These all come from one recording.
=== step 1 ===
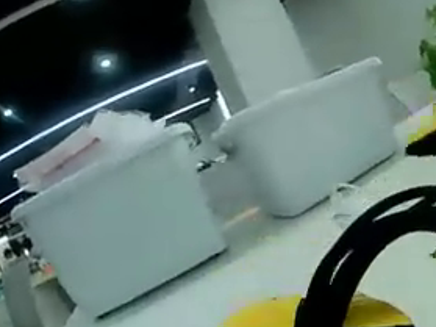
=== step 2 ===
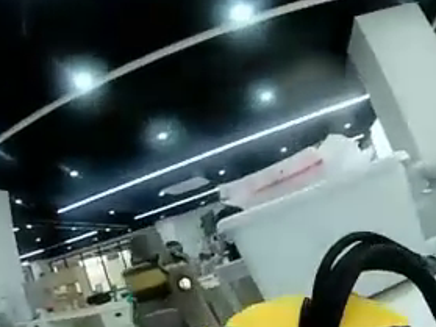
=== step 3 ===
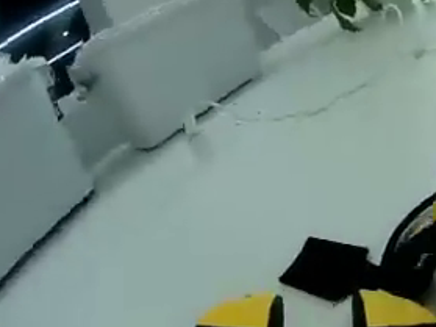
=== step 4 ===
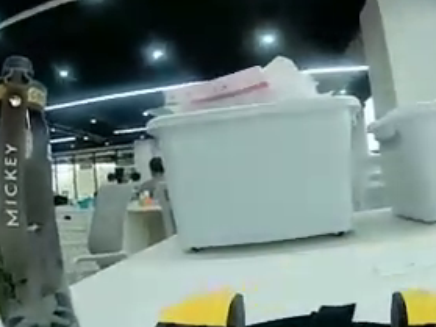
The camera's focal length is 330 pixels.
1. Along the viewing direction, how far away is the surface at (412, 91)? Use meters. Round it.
approx. 2.5 meters
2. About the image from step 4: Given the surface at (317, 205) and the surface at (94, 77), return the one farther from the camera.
the surface at (94, 77)
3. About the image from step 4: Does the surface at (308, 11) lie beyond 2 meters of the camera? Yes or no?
yes
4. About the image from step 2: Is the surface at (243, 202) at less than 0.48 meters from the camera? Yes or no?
no
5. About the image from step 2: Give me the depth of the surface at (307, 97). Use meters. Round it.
approx. 4.7 meters
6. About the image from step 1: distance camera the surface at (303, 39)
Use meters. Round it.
approx. 4.2 meters
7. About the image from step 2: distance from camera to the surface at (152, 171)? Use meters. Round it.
approx. 5.4 meters
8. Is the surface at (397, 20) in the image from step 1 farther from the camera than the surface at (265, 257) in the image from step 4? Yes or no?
yes
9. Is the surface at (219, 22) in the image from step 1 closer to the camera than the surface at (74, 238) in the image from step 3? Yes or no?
no
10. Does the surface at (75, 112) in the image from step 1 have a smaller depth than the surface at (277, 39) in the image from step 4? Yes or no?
no
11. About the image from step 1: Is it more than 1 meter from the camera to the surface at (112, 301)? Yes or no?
no
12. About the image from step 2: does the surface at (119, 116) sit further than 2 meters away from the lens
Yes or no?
yes
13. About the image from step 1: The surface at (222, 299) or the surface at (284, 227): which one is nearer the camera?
the surface at (222, 299)
